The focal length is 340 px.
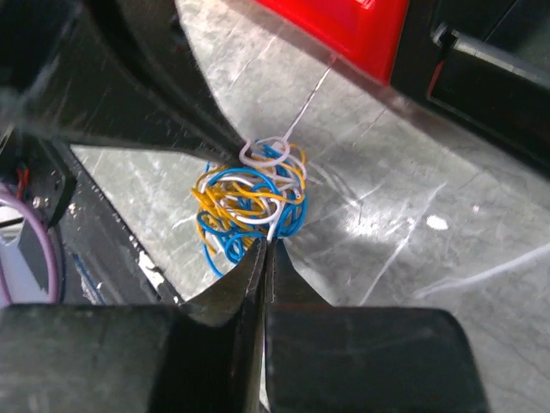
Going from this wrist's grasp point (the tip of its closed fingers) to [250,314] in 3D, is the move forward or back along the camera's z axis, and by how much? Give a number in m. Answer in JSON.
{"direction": "back", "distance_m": 0.073}

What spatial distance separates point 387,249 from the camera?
0.494ft

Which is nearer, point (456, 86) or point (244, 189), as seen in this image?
point (456, 86)

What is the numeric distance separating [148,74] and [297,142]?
0.10 m

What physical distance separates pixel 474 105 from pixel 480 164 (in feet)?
0.12

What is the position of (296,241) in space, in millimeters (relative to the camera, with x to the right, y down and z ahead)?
(8, 19, 175)

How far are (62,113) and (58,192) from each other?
0.27m

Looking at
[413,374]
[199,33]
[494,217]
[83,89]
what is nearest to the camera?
[413,374]

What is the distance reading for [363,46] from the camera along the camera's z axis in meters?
0.12

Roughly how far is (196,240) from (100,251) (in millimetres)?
105

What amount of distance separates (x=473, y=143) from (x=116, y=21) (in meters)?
0.13

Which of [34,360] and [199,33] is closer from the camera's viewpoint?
[34,360]

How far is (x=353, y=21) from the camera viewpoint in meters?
0.12

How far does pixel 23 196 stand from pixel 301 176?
1.018 feet

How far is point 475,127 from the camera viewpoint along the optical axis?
10.5cm

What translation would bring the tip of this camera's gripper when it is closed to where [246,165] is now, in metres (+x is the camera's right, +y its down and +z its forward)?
(-0.011, -0.036, 0.005)

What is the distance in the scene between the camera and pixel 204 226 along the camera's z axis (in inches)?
6.42

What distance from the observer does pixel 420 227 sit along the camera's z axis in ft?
0.47

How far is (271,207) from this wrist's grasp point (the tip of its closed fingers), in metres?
0.02

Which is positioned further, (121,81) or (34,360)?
(121,81)

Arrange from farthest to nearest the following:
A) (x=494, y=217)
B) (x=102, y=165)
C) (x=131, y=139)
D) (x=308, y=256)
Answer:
(x=102, y=165), (x=308, y=256), (x=494, y=217), (x=131, y=139)

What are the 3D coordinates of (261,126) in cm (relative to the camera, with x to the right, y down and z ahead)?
(-1.1, -4.3, 18.8)

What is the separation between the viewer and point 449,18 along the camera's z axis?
9.3 centimetres

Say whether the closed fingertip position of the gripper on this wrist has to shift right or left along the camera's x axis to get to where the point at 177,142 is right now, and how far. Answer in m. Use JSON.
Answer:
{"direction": "left", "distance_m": 0.030}

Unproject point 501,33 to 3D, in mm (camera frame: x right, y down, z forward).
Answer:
(83, -65, 126)

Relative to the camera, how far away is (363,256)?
6.15 inches

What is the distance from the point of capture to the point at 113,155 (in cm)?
26.3
